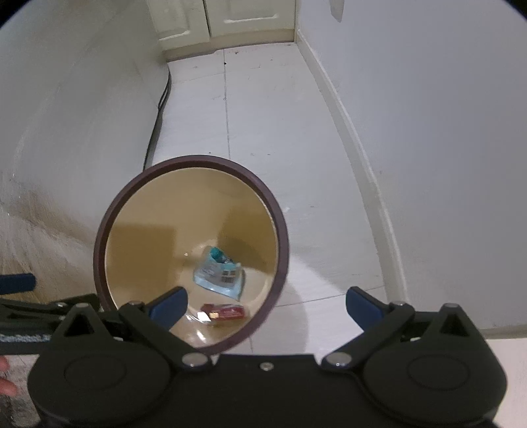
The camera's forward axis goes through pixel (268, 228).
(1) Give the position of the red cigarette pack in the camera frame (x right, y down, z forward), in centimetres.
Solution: (-7.9, 15.4, 42.7)
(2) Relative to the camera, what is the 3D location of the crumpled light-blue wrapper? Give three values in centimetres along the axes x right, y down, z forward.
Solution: (-9.7, 8.6, 45.9)
